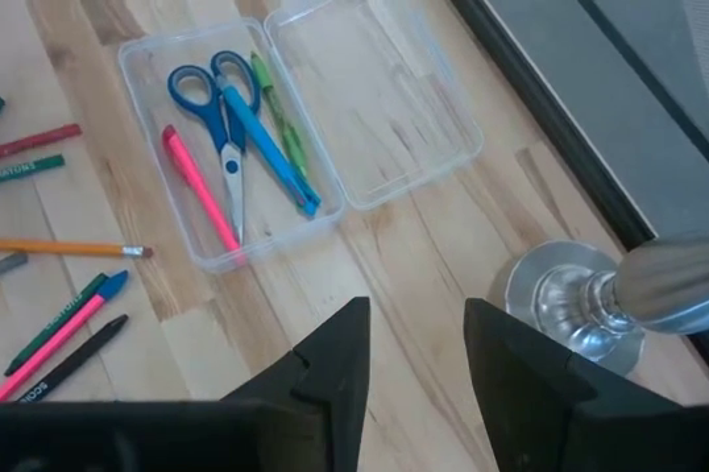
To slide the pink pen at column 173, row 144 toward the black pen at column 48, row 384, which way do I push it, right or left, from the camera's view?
left

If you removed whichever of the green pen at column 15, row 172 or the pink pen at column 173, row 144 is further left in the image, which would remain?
the pink pen

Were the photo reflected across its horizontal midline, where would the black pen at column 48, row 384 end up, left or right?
left

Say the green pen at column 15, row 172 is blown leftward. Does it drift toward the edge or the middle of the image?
the edge

